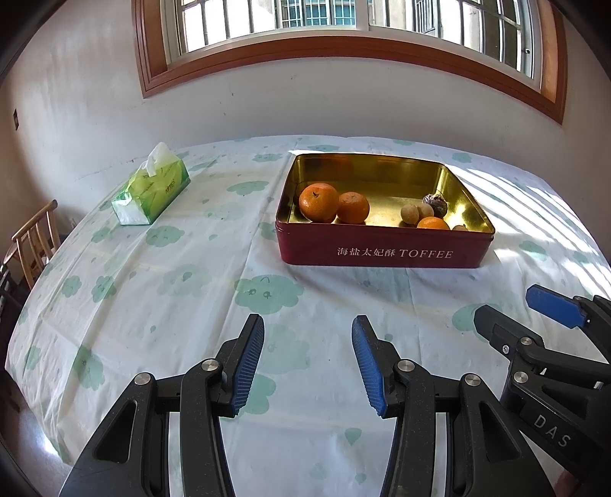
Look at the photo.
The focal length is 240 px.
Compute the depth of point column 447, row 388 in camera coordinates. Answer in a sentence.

That's 6.4 cm.

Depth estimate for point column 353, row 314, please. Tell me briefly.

Around 19.7 cm.

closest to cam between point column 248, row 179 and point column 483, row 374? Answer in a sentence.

Point column 483, row 374 sits closer.

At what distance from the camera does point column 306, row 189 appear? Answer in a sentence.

That's 23.6 cm.

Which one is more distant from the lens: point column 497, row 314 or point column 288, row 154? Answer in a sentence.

The farther one is point column 288, row 154.

